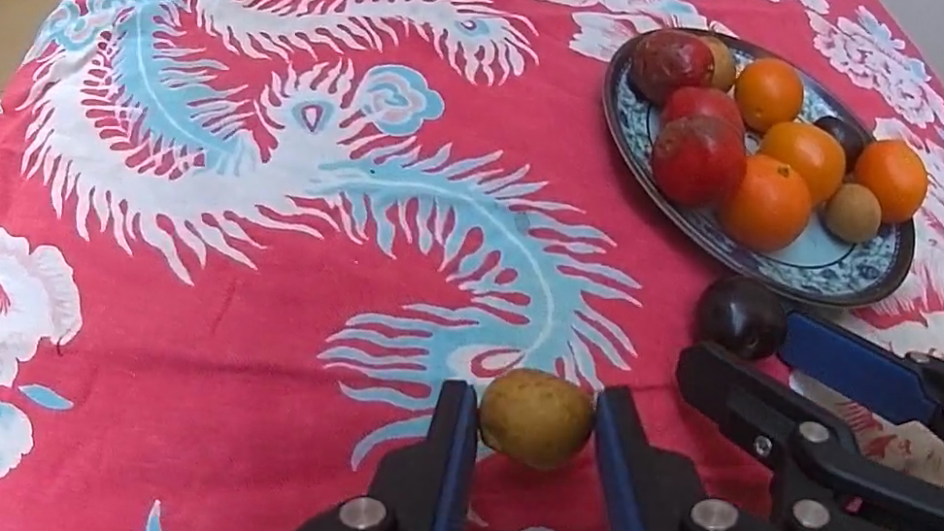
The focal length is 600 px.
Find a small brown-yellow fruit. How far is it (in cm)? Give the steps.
Location: (537, 416)
Edge pixels: (519, 464), (549, 373)
Size in pixels = sqrt((549 - 519)^2 + (464 - 373)^2) = 96 px
Actual size ≈ 2.0 cm
Distance from the camera = focal length * actual size / size in pixels = 600 * 2.0 / 96 = 12.5 cm
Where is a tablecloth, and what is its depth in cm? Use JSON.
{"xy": [185, 264], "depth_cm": 14.8}
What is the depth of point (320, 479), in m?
0.128
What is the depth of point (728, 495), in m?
0.150
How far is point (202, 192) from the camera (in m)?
0.161
